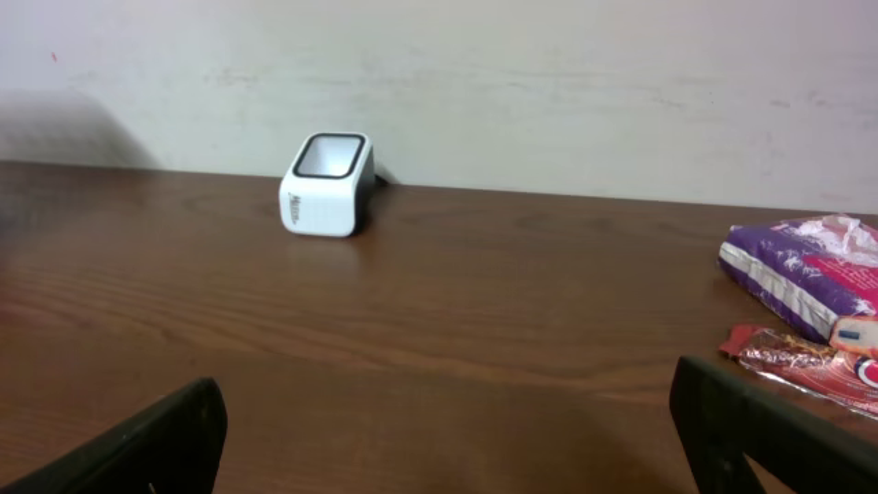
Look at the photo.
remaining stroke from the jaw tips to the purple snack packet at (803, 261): 10 inches
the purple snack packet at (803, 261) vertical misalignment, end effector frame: 4 inches down
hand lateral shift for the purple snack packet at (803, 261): 12 inches to the right
